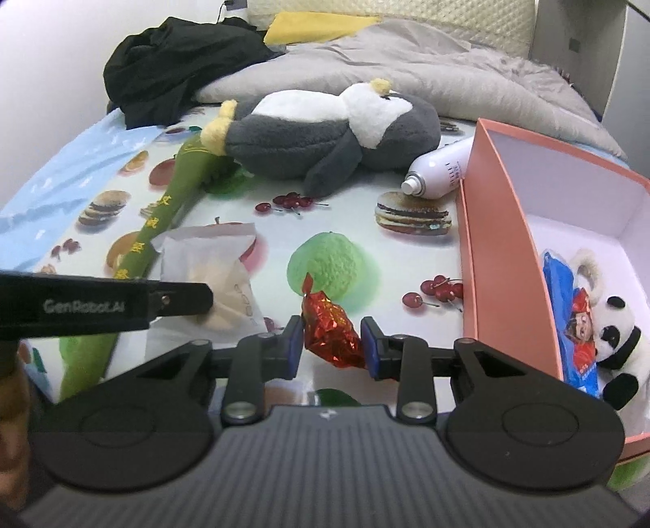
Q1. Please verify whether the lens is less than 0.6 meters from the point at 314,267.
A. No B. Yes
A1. B

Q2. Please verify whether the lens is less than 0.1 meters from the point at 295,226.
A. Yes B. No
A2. B

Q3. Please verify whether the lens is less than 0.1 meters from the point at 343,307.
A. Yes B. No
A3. B

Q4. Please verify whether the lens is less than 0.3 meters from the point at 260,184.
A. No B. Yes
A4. A

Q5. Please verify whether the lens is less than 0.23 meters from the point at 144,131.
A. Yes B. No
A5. B

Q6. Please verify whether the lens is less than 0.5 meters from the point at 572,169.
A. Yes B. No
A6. A

